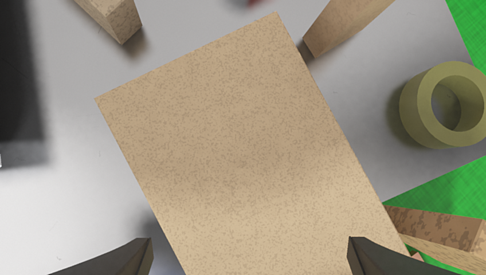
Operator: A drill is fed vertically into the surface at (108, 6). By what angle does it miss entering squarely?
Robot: roughly 0 deg
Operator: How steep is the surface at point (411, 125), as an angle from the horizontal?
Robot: roughly 90 deg
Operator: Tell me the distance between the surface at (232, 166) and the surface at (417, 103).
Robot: roughly 11 cm
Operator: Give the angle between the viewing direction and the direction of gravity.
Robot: roughly 9 deg
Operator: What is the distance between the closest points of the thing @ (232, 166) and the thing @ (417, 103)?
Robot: roughly 5 cm
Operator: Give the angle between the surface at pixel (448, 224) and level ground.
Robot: roughly 90 deg
